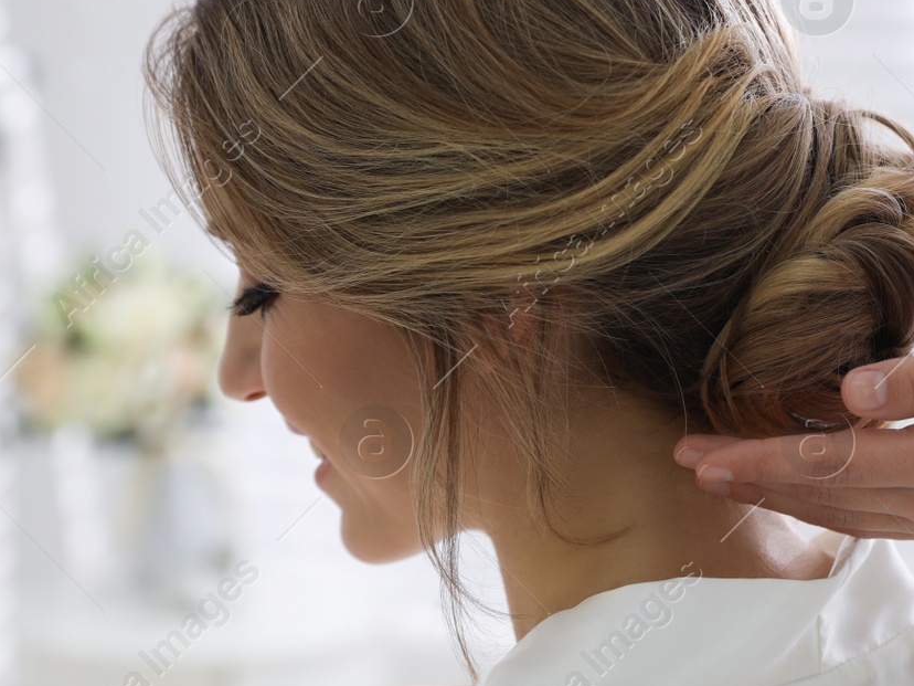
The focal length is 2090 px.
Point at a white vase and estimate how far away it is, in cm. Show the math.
Location: (182, 524)
Endpoints: (178, 601), (187, 439)
Apparent size = √((187 − 178)² + (601 − 439)²) = 162 px
True size ≈ 16.9 cm
Depth = focal length × true size / apparent size = 2090 × 16.9 / 162 = 218.0 cm
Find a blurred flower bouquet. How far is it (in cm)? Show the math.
Location: (138, 404)
Endpoints: (99, 256), (184, 595)
Apparent size = √((184 − 99)² + (595 − 256)²) = 349 px
True size ≈ 36.2 cm
Depth = focal length × true size / apparent size = 2090 × 36.2 / 349 = 216.8 cm
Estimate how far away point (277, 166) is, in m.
1.151
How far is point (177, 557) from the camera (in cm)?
215.6
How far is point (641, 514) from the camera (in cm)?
115.3
